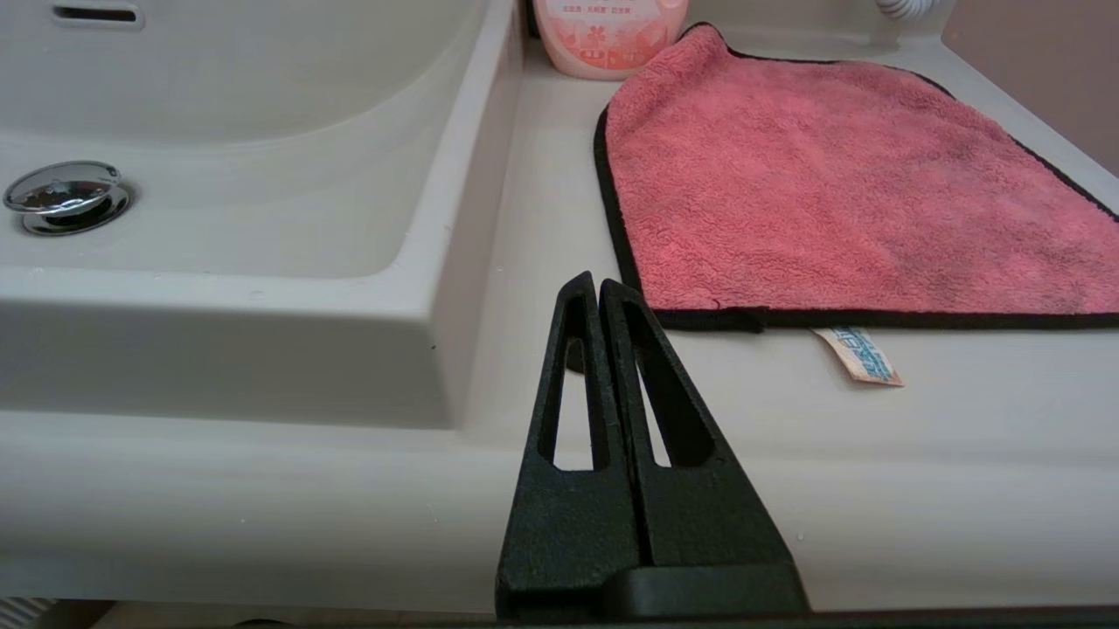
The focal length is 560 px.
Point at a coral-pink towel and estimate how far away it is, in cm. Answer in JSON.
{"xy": [825, 199], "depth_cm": 30.4}
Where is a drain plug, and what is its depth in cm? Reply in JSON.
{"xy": [67, 197], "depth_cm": 36.8}
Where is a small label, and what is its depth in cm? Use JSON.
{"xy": [860, 355], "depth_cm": 22.4}
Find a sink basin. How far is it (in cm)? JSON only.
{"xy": [301, 127], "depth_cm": 41.9}
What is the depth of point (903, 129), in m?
0.365
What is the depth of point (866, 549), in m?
0.170
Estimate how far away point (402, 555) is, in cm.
17.4
